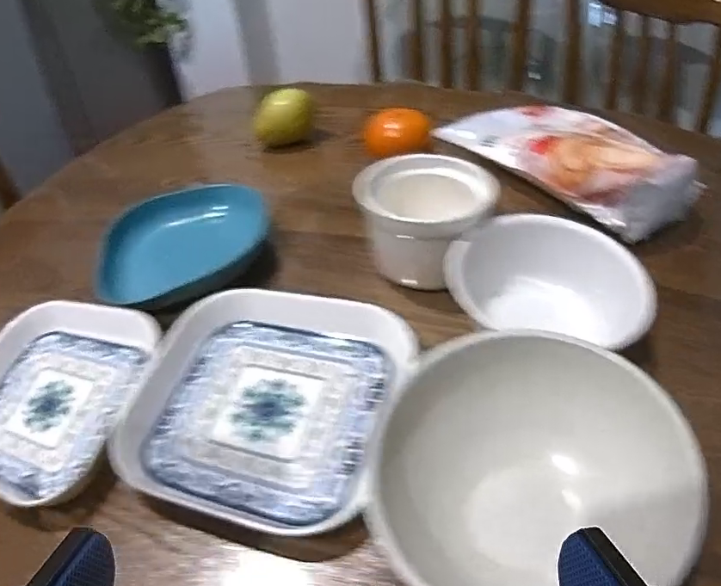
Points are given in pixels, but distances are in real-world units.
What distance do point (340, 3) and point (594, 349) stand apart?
1.397 metres

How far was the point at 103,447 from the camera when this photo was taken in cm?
26.7

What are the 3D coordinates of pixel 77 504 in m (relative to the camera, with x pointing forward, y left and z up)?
(0.246, 0.157, -0.112)

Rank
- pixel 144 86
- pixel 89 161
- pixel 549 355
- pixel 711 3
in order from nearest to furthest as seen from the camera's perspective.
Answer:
pixel 549 355, pixel 89 161, pixel 711 3, pixel 144 86

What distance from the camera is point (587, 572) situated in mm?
90

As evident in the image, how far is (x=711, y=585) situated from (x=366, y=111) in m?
0.551

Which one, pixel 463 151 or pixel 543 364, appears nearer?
pixel 543 364

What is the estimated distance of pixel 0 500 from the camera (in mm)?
247

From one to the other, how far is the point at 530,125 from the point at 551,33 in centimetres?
93.4

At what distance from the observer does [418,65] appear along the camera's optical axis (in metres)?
1.193

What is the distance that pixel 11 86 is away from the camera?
3.420 feet

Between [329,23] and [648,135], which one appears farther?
[329,23]

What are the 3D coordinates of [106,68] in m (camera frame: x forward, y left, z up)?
(1.198, 0.649, 0.617)

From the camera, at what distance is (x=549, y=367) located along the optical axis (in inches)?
9.37

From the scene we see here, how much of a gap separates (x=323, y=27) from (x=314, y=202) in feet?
3.880

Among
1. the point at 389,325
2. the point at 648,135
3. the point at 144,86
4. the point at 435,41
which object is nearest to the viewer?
the point at 389,325

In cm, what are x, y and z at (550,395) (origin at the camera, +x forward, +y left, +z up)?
(23.9, -9.1, -4.7)

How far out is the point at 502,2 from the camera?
117.5cm

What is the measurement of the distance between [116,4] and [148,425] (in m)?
1.273

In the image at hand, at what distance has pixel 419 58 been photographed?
117.9 centimetres

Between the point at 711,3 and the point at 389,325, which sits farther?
the point at 711,3

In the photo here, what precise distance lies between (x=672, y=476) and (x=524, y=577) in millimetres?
79

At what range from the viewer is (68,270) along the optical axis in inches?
16.21
